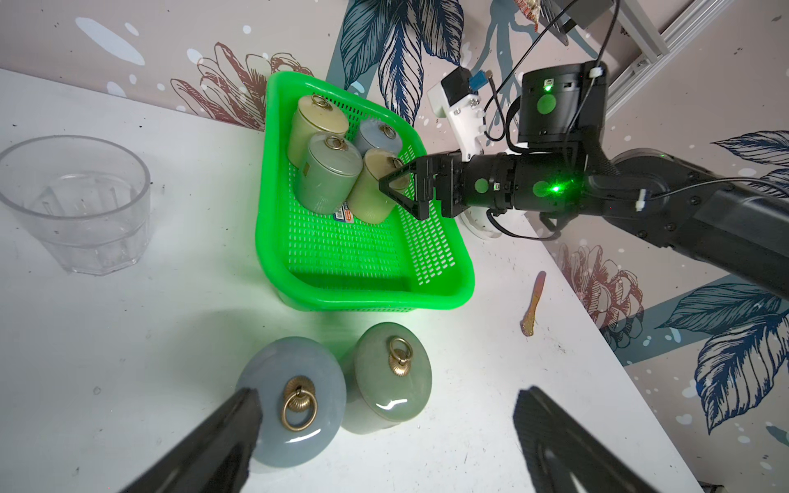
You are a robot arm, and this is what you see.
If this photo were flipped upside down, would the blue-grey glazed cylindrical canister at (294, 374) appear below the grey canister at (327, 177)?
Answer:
no
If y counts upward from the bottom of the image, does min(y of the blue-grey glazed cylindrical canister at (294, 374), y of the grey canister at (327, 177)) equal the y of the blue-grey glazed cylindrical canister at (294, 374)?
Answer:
yes
